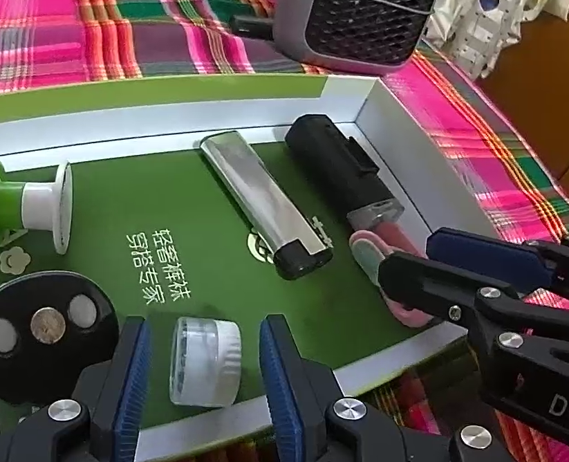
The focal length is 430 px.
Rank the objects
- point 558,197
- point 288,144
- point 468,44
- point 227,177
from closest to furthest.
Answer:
point 227,177 → point 288,144 → point 558,197 → point 468,44

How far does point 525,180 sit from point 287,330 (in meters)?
0.279

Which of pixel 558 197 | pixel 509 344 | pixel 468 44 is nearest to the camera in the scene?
pixel 509 344

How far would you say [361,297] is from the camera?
17.7 centimetres

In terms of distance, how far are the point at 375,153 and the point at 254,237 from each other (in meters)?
0.104

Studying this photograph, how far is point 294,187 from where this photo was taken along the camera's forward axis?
0.202m

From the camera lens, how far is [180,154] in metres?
0.191

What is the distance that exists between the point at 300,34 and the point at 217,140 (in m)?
0.115

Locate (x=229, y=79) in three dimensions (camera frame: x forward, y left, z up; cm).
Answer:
(18.7, 2.4, 7.0)

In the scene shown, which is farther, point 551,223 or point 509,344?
point 551,223

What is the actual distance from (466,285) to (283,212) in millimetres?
80

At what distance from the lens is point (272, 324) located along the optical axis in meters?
0.115

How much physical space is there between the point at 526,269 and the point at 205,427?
133 mm

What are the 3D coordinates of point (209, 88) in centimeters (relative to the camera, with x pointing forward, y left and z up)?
(18.6, 3.3, 6.5)

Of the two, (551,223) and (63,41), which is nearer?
(63,41)

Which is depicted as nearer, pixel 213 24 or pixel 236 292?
pixel 236 292

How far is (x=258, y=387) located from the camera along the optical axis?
14.0 centimetres

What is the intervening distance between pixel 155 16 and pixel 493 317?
0.928 feet

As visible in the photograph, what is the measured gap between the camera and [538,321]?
0.105 m

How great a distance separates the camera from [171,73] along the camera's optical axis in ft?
0.766

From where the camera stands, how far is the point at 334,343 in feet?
0.527

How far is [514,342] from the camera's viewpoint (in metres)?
0.097

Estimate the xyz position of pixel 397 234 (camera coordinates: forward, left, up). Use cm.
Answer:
(18.4, -5.0, -0.2)
